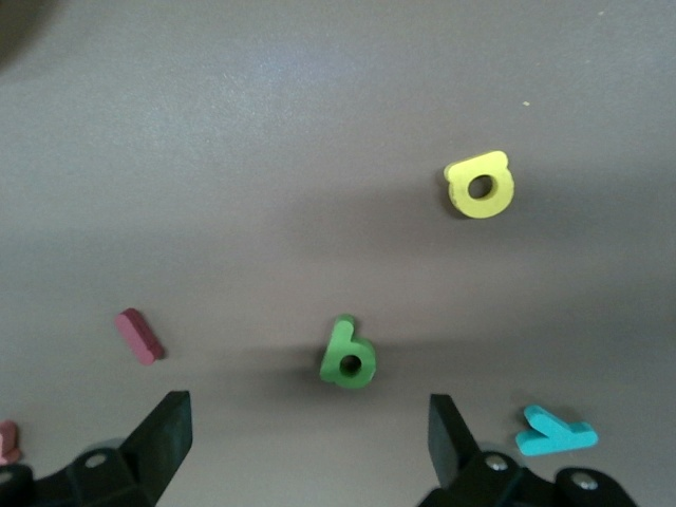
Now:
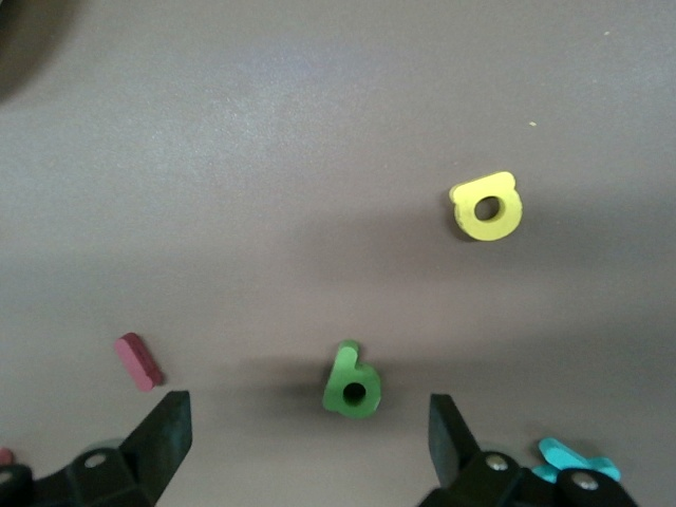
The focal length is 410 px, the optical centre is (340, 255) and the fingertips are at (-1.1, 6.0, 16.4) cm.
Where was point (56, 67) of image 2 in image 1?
[47, 39]
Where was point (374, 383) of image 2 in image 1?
[369, 356]
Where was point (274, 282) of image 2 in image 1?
[272, 258]
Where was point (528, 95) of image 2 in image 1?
[523, 75]
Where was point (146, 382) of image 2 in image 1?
[147, 356]
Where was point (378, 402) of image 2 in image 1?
[373, 374]
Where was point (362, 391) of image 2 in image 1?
[358, 363]
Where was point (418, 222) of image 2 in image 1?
[413, 199]
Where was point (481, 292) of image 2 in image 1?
[473, 267]
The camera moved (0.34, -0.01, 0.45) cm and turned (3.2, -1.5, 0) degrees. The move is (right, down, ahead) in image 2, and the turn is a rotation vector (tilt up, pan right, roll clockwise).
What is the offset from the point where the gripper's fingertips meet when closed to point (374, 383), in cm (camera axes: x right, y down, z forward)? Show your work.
Match in image 1: (369, 356)
Lens distortion: small
With the camera's turn undone = (369, 356) rotated by (-3.2, 1.5, 0) degrees = (380, 381)
Shift in x = 380 - 374 = 6 px, too small to triangulate
Estimated depth ≈ 18.0 cm
Right of the camera = (x - centre x) * depth / focal length = (374 - 340) * 18.0 / 410 = 1.5 cm
Down from the camera = (y - centre y) * depth / focal length = (383 - 255) * 18.0 / 410 = 5.6 cm
Offset = (right, down, depth) - fingertips = (1.5, 5.6, 18.0) - (-1.1, 6.0, 16.4) = (2.6, -0.4, 1.6) cm
Is that point where the fingertips would close? no
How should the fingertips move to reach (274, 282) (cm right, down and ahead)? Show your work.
Match in image 1: (272, 258)
Lens distortion: small
With the camera's turn undone = (272, 258) rotated by (-3.2, 1.5, 0) degrees = (283, 281)
Shift in x = 283 - 274 = 9 px, too small to triangulate
Estimated depth ≈ 18.3 cm
Right of the camera = (x - centre x) * depth / focal length = (274 - 340) * 18.3 / 410 = -2.9 cm
Down from the camera = (y - centre y) * depth / focal length = (282 - 255) * 18.3 / 410 = 1.2 cm
Offset = (right, down, depth) - fingertips = (-2.9, 1.2, 18.3) - (-1.1, 6.0, 16.4) = (-1.8, -4.8, 1.9) cm
Is that point where the fingertips would close? no
